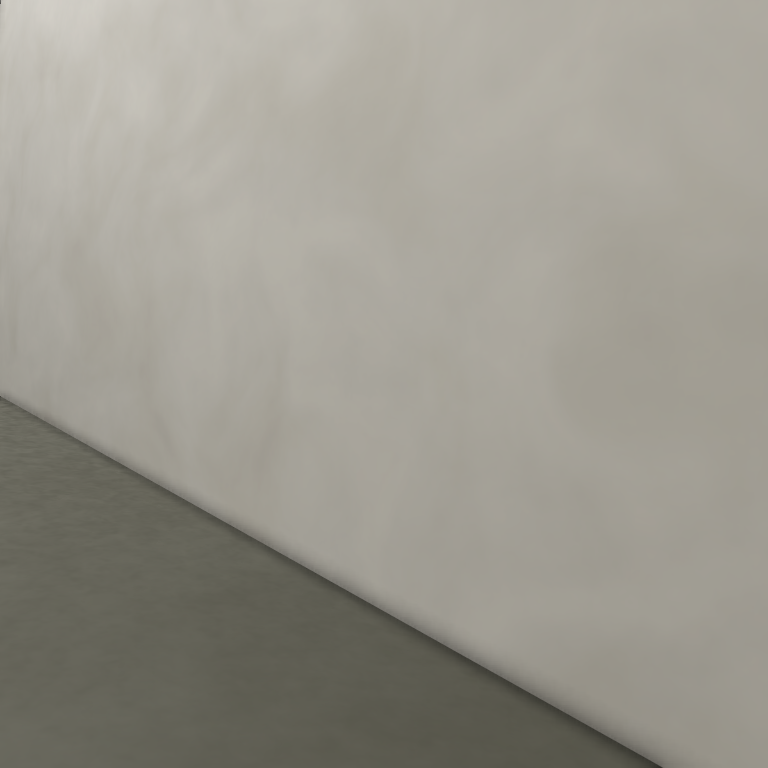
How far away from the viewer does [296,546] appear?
4.683 ft

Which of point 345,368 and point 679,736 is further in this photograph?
point 345,368

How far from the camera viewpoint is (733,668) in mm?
835

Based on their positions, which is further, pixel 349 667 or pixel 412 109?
pixel 412 109

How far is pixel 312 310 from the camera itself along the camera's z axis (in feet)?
4.60

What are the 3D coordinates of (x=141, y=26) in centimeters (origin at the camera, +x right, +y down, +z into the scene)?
(-64.9, -95.7, 194.7)

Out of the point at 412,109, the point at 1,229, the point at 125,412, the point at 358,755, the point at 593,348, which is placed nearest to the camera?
the point at 358,755

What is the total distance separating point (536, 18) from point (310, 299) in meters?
0.63

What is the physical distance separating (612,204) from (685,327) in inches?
7.59

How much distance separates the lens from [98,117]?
2.14m

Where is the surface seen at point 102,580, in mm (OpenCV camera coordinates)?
(-478, 334, 1235)

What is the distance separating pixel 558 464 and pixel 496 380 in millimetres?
158

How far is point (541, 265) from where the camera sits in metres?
1.03

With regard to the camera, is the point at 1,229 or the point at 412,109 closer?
the point at 412,109

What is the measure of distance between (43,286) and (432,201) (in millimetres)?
1761

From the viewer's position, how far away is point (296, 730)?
2.881 feet

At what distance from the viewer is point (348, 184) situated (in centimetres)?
133.1

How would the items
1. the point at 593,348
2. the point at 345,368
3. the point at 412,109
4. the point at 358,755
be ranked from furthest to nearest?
the point at 345,368 → the point at 412,109 → the point at 593,348 → the point at 358,755

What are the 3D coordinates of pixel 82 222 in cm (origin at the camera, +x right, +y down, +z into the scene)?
(-91.8, -49.2, 221.6)

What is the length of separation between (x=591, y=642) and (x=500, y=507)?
220mm

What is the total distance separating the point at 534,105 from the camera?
3.418 ft

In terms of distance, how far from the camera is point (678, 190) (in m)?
0.89

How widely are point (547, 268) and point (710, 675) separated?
21.79 inches
